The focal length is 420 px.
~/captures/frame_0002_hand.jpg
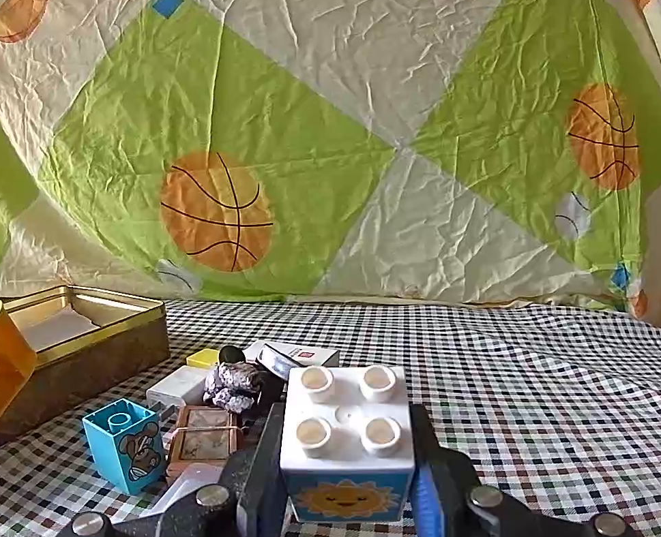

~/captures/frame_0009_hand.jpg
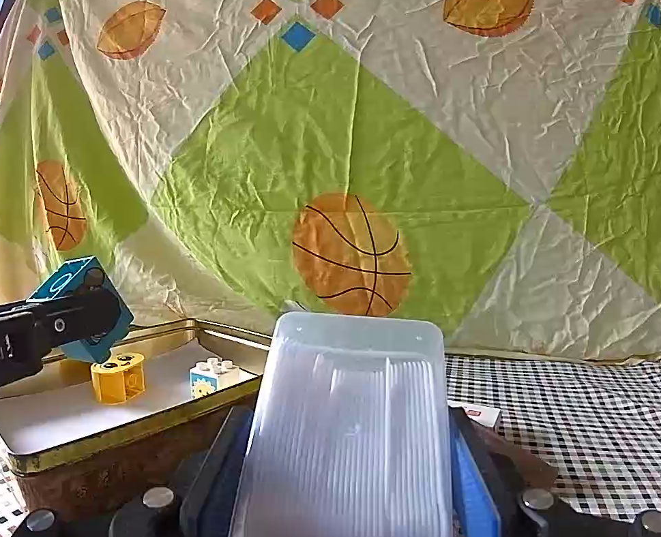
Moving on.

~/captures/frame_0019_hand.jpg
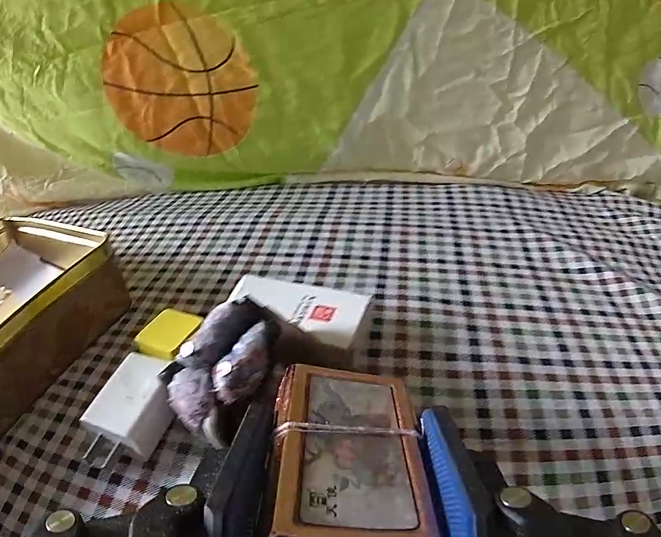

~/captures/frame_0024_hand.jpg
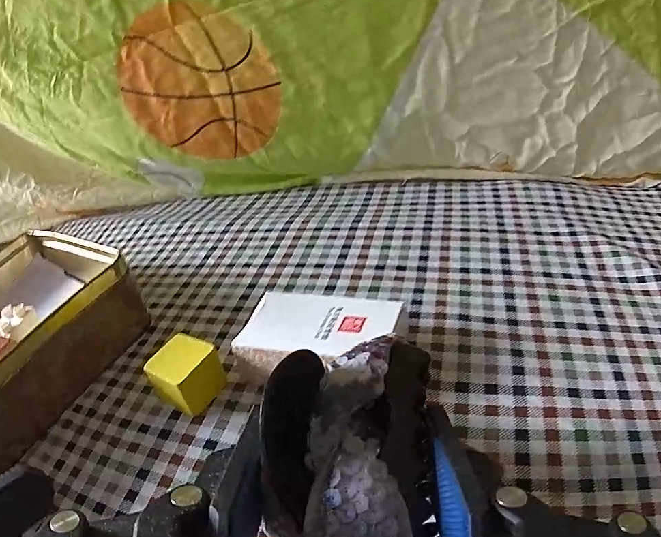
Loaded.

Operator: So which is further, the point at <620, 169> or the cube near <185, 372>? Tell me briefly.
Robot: It would be the point at <620, 169>.
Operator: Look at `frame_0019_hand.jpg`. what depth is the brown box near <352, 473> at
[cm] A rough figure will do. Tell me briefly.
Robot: Looks like 9 centimetres.
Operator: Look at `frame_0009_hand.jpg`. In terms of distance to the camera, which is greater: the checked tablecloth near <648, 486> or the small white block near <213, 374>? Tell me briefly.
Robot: The small white block is further away.
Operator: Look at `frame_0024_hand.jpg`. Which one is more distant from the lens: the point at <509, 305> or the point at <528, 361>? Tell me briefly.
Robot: The point at <509, 305> is further.
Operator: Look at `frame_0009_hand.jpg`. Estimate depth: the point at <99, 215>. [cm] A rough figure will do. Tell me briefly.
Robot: 61 centimetres.
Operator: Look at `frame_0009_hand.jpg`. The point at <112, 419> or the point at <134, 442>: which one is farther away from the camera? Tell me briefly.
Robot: That would be the point at <112, 419>.
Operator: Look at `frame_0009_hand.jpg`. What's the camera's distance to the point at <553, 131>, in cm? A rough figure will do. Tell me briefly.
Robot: It's about 47 centimetres away.
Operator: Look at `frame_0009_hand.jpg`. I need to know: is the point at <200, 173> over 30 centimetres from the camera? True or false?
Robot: True
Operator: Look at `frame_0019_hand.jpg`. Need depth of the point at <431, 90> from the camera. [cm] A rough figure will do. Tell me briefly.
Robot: The point at <431, 90> sits about 35 centimetres away.
